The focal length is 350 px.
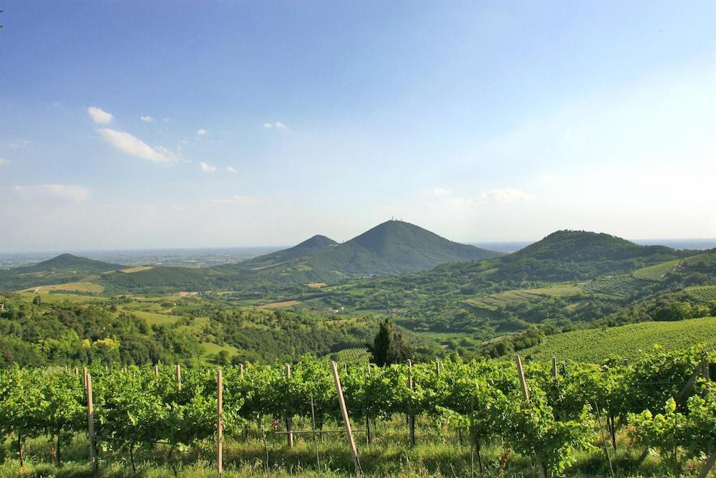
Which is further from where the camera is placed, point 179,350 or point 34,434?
point 179,350

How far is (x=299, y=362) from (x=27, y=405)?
7466mm

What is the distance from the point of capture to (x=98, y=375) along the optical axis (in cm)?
1473

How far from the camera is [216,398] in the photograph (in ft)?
29.9

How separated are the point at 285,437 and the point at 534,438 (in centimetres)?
709

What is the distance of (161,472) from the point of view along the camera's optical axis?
25.3 ft

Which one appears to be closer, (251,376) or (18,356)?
(251,376)

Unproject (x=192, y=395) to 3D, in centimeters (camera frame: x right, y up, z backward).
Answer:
(-485, -461, -1038)

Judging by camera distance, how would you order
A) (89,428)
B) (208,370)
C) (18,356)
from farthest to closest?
(18,356), (208,370), (89,428)

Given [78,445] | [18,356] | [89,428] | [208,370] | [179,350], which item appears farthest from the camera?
[179,350]

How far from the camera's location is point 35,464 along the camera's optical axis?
8664 millimetres

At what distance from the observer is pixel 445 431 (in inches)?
402

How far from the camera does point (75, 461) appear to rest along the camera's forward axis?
29.3 feet

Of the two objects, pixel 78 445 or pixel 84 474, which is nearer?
pixel 84 474

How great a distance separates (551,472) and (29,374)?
1861cm

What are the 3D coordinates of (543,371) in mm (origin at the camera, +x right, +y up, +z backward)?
(5717, -4092, -10906)

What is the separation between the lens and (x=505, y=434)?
251 inches

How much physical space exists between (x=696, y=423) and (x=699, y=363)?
4294mm

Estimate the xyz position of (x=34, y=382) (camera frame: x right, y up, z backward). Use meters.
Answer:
(-11.22, -4.97, -12.25)

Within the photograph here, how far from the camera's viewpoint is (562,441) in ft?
19.0

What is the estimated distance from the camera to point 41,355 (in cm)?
5972

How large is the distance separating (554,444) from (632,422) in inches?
58.7

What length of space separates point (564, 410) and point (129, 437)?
1070 centimetres
